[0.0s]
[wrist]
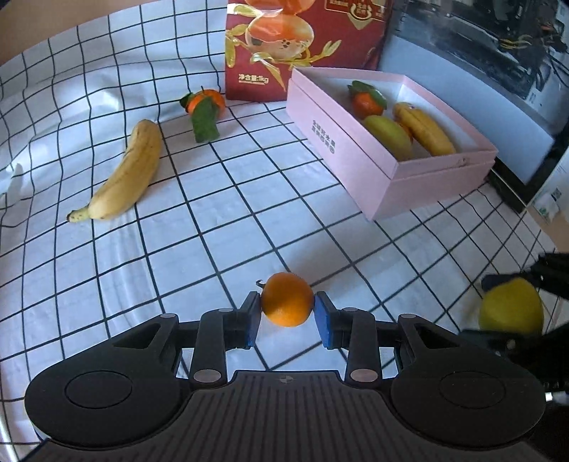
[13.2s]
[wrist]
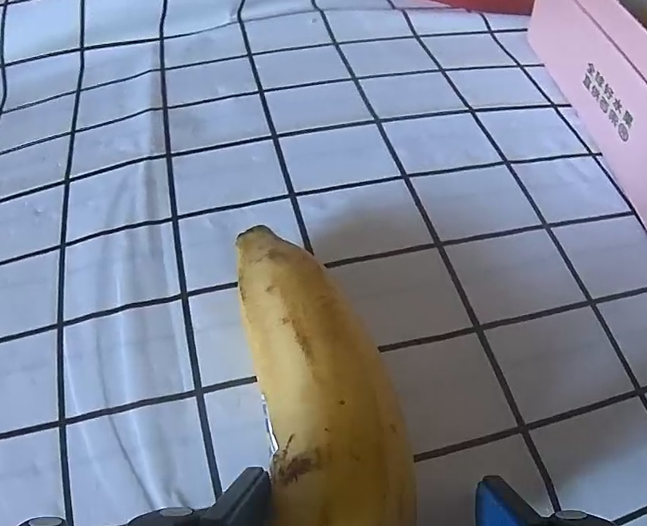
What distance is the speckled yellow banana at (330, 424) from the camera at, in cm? Approximately 13.3 centimeters.
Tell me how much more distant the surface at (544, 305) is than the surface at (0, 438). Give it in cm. The gap is 3.2 centimeters.
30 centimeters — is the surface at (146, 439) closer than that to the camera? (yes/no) yes
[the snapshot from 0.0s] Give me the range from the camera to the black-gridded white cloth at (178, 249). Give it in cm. 19.6 centimeters or so.
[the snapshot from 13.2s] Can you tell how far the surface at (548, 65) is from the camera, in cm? About 30.6 centimeters from the camera.
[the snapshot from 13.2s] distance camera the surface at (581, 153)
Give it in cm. It's 26.1 centimeters away.
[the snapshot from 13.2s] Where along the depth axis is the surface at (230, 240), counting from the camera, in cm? The camera is 22.3 centimeters from the surface at (230, 240).
